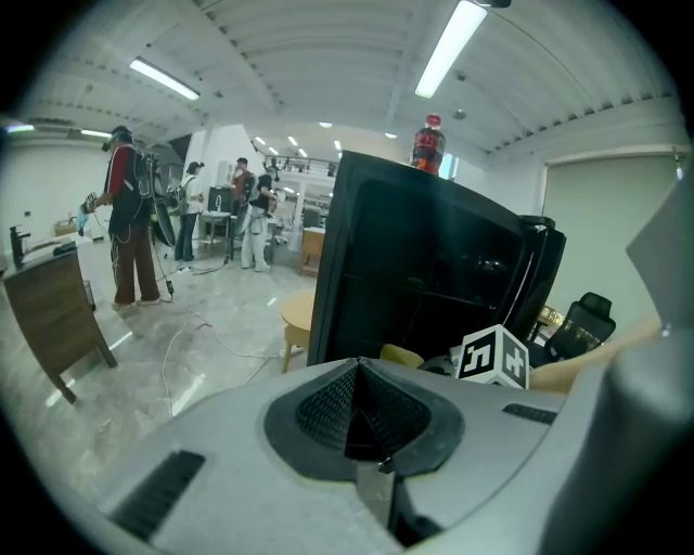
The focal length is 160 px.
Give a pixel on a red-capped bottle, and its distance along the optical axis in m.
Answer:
[429,144], 0.226 m

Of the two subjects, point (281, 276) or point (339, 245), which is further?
point (281, 276)

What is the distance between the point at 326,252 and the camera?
235mm

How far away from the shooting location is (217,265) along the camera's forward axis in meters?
2.24

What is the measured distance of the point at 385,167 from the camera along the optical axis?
0.20 m

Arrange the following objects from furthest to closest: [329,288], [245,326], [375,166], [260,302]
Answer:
[260,302]
[245,326]
[329,288]
[375,166]

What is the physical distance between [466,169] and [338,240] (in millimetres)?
3958

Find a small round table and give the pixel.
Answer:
(298, 315)

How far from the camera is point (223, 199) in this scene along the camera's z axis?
8.692 feet

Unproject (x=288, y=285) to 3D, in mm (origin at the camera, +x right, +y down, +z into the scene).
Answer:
(-858, 118, 2196)

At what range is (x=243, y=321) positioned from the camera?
1305 millimetres

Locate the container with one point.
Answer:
(401, 357)

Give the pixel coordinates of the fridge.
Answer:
(434, 260)

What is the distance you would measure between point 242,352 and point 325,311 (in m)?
1.16

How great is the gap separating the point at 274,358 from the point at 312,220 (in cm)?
281.9

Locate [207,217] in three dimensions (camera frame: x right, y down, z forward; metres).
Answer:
(-2.693, -1.130, 2.409)

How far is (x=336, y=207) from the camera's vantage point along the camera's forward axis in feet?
0.71

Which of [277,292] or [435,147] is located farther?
[277,292]

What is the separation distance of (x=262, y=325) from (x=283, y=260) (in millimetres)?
1838

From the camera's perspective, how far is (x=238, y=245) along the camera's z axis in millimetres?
3007

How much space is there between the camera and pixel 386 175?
201 millimetres
